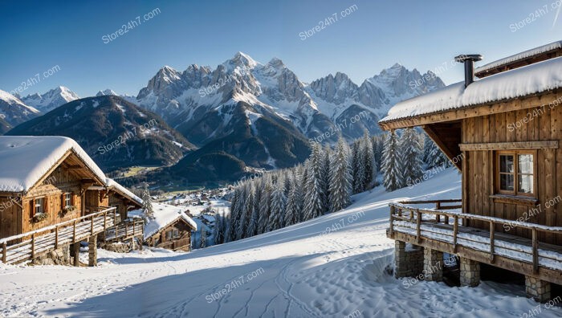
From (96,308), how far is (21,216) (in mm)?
11395

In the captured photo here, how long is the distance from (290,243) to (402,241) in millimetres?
13041

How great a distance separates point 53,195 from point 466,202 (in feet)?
70.9

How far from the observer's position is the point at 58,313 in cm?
845

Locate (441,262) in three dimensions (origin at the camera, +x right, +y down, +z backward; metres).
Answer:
(4.79, 3.11, -9.82)

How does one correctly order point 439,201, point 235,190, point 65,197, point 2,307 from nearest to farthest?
point 2,307 < point 439,201 < point 65,197 < point 235,190

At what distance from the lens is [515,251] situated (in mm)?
7457

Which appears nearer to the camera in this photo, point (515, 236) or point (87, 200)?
point (515, 236)

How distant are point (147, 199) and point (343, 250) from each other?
95.6 feet

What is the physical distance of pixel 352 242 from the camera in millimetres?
18359

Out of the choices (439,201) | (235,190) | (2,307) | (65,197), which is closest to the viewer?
(2,307)

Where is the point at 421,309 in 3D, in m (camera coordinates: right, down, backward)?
(3.40, 3.65, -7.97)

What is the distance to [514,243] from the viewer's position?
25.1 ft

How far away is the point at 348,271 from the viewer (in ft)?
37.2

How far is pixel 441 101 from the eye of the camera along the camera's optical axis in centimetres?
1034

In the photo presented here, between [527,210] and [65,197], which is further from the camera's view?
[65,197]

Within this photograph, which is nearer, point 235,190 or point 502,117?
point 502,117

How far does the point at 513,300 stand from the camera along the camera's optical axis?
23.9ft

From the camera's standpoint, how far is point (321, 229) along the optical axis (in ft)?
93.9

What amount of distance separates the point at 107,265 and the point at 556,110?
2361cm

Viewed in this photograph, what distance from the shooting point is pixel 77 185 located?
2212cm

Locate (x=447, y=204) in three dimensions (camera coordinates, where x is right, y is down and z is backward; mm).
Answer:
(13943, 3797, -27500)

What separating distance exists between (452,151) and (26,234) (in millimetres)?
17864
